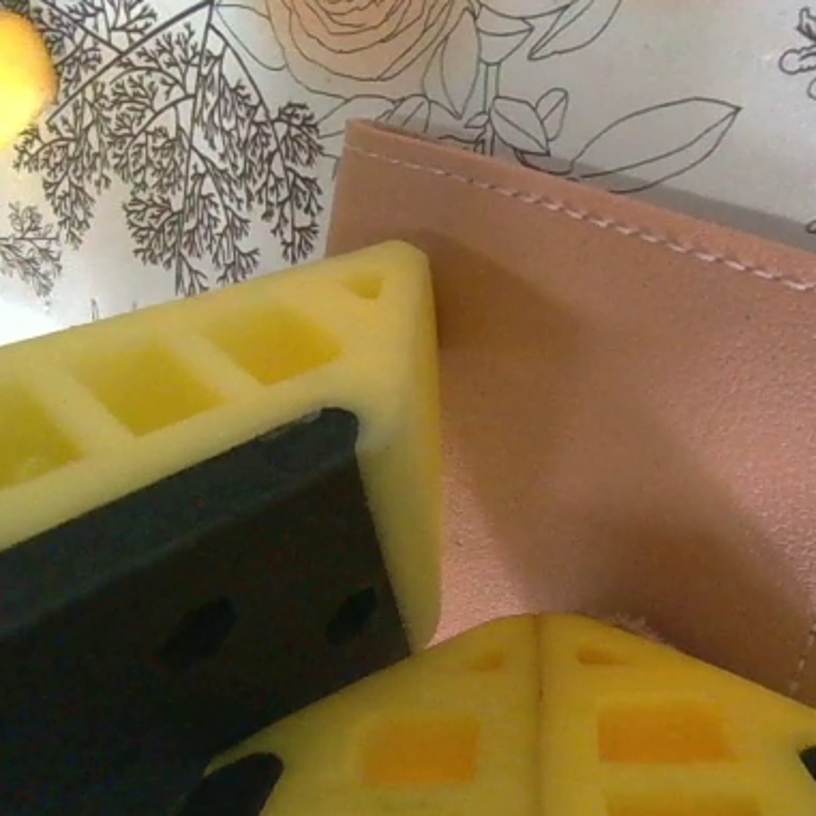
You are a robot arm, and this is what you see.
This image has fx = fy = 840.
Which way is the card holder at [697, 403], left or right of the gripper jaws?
Right
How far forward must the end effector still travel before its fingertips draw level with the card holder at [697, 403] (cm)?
0.9 centimeters
